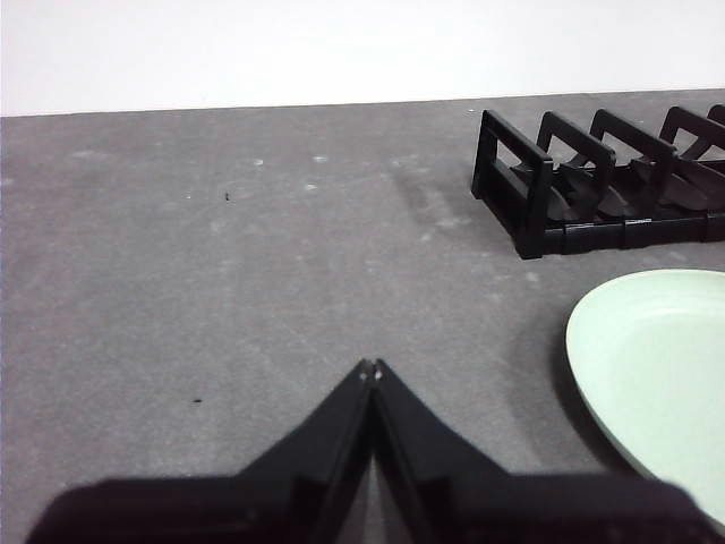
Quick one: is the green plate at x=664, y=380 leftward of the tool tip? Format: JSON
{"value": false}
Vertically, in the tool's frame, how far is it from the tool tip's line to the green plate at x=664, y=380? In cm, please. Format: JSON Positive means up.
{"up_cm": -8.2}
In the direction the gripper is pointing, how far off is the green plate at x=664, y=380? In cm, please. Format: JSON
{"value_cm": 12.9}
